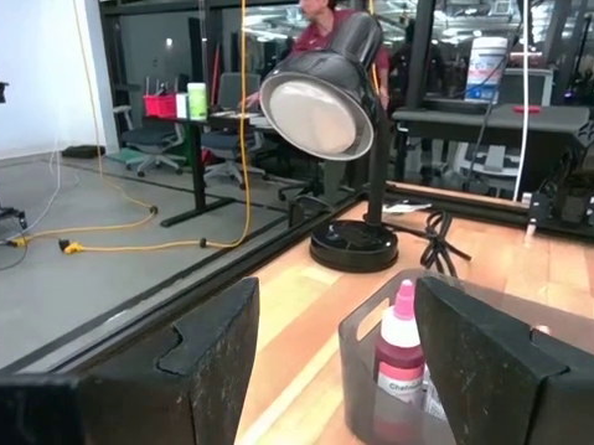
Which direction, left or right, aligns the end effector with the pink-capped bottle?
Hmm, right.
State the up/down offset of the lamp from the gripper's pointing line in the tool frame. (in inches)
Go 1.1 inches up.
How far forward is the lamp, measured from the fingertips along where the gripper points? (in inches)
Around 11.9 inches forward.
